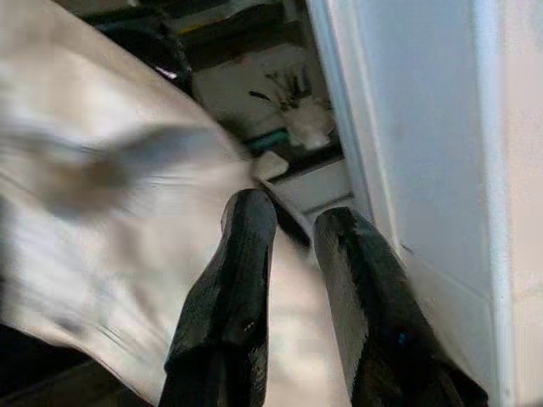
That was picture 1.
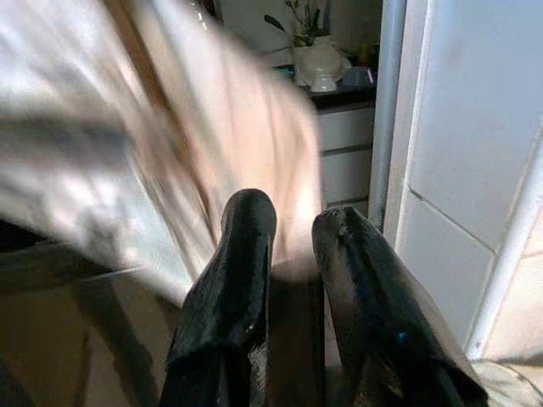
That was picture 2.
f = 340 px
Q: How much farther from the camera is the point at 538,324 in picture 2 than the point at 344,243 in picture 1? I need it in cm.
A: 19.4 centimetres.
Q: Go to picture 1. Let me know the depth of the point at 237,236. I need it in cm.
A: Around 7.6 centimetres.
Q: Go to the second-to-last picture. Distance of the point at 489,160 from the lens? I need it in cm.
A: Around 21.3 centimetres.
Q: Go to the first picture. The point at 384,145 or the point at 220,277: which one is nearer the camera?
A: The point at 220,277.
